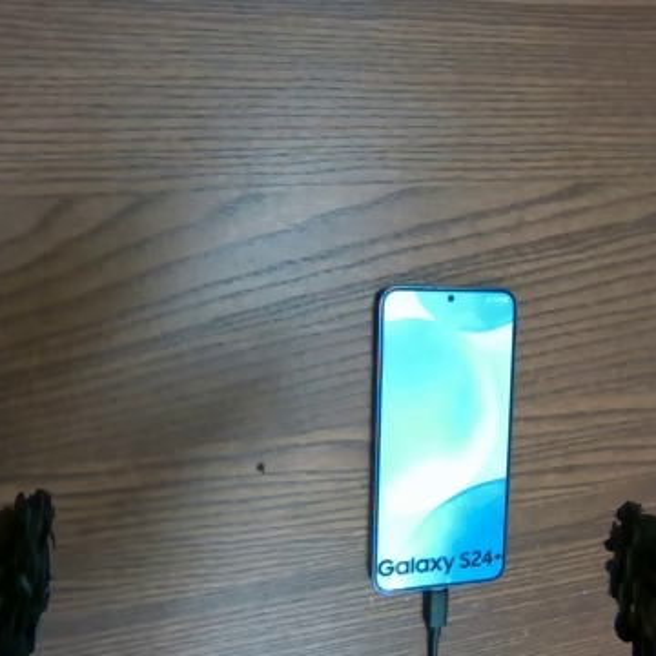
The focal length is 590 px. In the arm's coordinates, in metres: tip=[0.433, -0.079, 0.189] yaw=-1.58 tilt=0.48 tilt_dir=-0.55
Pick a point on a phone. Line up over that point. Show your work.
Phone: at (447, 328)
Where the gripper would land: (228, 378)
Offset right in the picture ~ 0.109 m
Offset up in the picture ~ 0.025 m
Picture right, in the arm's axes = (cos(yaw), sin(yaw)) = (cos(-1.58), sin(-1.58)) = (-0.009, -1.000)
Picture up, in the arm's axes = (-sin(yaw), cos(yaw)) = (1.000, -0.009)
Move = offset right * picture right + offset up * picture up = 0.109 * (-0.009, -1.000) + 0.025 * (1.000, -0.009) = (0.024, -0.109) m
Goal = tip + move = (0.433, -0.079) + (0.024, -0.109) = (0.457, -0.188) m
Distance to move = sqrt(0.024**2 + (-0.109)**2) = 0.112 m
Lined up already (within 0.02 m)? 0.112 >= 0.02, so no
